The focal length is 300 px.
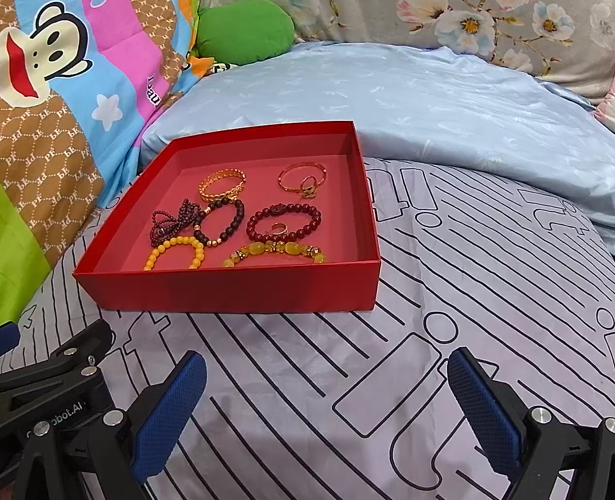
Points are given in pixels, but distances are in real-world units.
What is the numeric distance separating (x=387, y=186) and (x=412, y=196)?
0.03 m

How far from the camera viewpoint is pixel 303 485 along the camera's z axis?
0.13 metres

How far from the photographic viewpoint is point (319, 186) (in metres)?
0.32

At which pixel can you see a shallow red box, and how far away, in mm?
[228, 286], 188 mm

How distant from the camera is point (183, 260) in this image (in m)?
0.26

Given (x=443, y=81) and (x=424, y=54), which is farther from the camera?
(x=424, y=54)

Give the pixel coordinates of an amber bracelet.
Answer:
(277, 252)

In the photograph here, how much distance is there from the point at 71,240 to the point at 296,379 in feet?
1.17

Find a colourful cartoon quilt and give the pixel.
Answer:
(11,138)

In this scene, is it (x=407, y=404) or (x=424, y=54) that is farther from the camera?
(x=424, y=54)

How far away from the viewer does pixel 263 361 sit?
7.23 inches

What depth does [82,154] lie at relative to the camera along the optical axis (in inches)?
12.39

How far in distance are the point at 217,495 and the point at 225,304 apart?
0.13 metres

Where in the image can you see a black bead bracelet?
(224, 218)

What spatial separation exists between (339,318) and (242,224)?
0.460 ft

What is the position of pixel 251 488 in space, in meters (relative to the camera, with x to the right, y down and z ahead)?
(-0.034, 0.131, 0.126)

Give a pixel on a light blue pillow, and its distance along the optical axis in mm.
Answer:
[422,105], 425 mm

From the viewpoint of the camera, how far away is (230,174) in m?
0.36

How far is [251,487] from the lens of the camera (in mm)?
126

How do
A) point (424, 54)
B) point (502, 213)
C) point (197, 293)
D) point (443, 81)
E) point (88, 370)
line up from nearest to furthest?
point (88, 370), point (197, 293), point (502, 213), point (443, 81), point (424, 54)

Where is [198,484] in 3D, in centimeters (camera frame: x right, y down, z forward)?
(-6.7, 13.4, 12.7)

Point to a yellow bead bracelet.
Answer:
[176,252]

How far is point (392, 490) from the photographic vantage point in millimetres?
118
